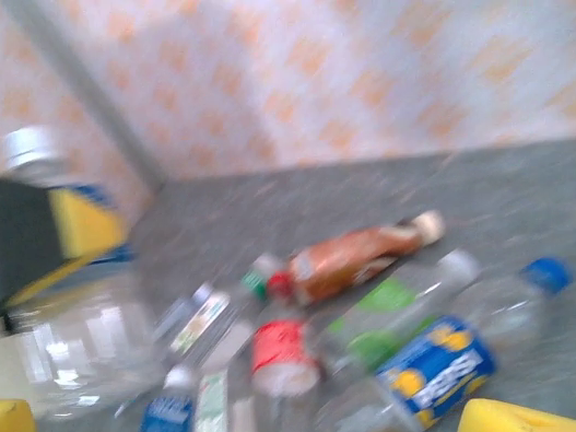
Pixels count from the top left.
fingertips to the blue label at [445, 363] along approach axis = 17.9 cm
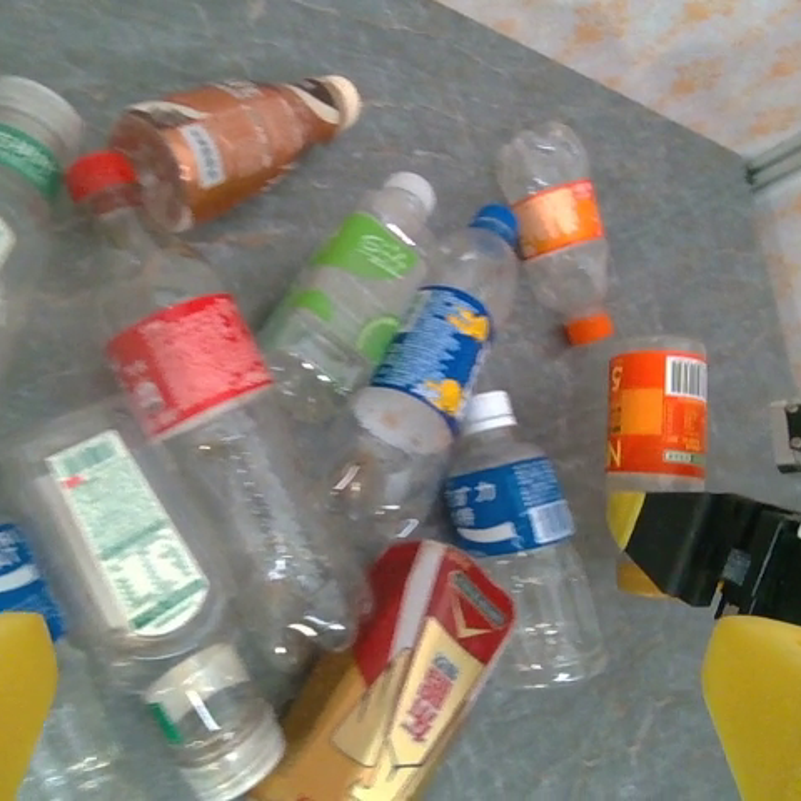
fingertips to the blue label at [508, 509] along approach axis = 22.0 cm
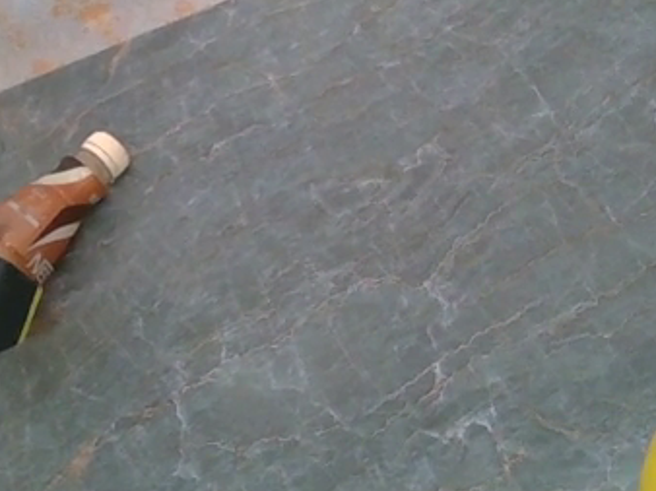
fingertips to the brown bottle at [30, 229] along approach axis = 33.9 cm
